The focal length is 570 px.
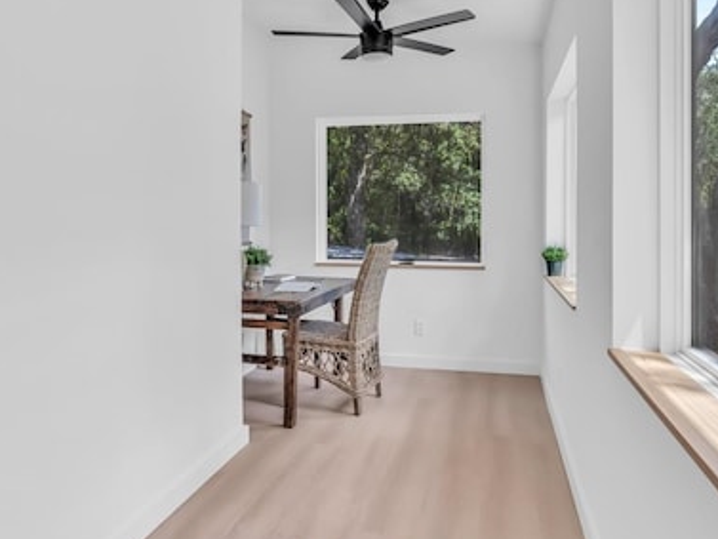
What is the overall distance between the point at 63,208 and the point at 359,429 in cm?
195

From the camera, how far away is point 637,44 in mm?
1509

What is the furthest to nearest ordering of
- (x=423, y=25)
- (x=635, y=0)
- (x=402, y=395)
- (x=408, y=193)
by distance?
(x=408, y=193) → (x=402, y=395) → (x=423, y=25) → (x=635, y=0)

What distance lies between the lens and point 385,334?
4.43 m

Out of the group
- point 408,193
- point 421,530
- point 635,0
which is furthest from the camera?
point 408,193

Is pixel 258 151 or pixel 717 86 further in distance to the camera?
pixel 258 151

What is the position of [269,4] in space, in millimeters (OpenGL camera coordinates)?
(-549, 1645, -3455)

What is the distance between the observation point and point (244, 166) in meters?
4.01

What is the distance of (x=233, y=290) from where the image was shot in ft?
9.03

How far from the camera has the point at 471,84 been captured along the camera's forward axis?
13.5ft

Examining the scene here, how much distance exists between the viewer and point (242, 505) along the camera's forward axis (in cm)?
229

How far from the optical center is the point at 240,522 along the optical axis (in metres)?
2.17

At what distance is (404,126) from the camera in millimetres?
4336

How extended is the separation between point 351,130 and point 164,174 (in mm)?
2505

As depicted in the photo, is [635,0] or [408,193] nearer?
[635,0]

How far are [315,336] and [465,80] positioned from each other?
86.6 inches

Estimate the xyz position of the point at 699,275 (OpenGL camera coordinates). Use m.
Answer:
(0.86, -0.01, -1.39)

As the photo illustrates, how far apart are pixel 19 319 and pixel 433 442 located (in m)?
2.00

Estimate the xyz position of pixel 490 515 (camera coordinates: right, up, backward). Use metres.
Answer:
(0.51, -0.93, -2.19)

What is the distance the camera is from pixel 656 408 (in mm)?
1114

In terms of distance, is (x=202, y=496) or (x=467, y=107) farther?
(x=467, y=107)

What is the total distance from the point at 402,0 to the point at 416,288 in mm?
2057

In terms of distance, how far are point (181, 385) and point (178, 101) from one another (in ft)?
3.68
